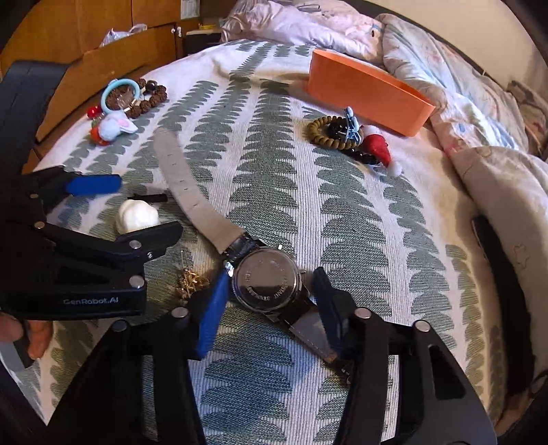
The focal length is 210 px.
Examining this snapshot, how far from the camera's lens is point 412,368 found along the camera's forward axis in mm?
48

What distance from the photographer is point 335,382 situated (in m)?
0.089

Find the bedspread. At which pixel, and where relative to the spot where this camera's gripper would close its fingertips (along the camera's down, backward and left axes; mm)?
[343, 205], offset (-46, -14, -50)

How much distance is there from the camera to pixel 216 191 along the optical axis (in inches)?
6.00

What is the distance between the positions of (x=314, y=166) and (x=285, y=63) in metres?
0.437

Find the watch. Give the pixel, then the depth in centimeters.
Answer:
[267,281], 11.2 centimeters

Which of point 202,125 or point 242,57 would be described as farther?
point 242,57

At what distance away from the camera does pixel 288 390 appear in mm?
87

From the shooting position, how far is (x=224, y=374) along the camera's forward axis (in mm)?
91

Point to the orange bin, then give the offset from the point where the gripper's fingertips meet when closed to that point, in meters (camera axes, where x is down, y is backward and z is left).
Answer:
(366, 91), offset (-0.204, -0.090, -0.124)

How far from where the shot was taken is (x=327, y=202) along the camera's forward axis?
14.4 cm

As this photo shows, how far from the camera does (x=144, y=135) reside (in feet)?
0.696

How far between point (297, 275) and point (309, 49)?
78.6cm

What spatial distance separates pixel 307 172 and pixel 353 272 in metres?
0.083

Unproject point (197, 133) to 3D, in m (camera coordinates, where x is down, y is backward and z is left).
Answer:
(-0.094, -0.209, 0.080)

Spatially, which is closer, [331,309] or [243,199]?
[331,309]

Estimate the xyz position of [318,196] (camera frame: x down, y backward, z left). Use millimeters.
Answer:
(-16, -147, -34)

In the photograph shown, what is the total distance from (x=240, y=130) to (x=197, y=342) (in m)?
0.203

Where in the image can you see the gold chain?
(192, 282)

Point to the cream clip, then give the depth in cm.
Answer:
[137,216], 11.3 cm

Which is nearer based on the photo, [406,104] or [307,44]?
[406,104]

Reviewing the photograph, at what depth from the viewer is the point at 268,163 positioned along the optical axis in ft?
0.551
